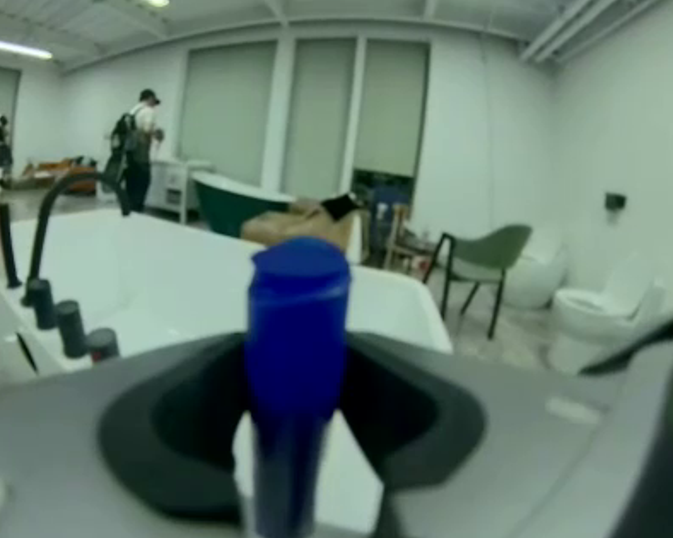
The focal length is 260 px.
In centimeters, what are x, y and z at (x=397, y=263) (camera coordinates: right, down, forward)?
(58.1, -4.0, 252.3)

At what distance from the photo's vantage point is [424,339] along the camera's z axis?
1.932 ft

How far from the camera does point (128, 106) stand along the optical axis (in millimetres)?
2762

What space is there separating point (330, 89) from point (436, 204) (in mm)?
1852

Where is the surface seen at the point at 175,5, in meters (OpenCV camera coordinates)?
(-1.931, -3.243, 1.728)

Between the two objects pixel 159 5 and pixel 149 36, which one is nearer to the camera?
pixel 159 5

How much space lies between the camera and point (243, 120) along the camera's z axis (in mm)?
2840

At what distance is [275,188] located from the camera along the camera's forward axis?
2980 millimetres

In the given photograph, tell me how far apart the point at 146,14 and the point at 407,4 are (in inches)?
132.49

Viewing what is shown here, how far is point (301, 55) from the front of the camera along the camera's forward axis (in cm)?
250.0

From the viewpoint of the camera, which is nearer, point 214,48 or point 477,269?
point 477,269

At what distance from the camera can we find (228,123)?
287.2cm

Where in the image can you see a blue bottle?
(292,374)

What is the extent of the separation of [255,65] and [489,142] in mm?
3063

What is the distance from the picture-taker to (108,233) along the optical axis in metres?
0.904

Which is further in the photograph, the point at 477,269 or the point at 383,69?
the point at 383,69

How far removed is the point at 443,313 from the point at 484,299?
3.357 feet

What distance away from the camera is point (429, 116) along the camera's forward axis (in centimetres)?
251.2
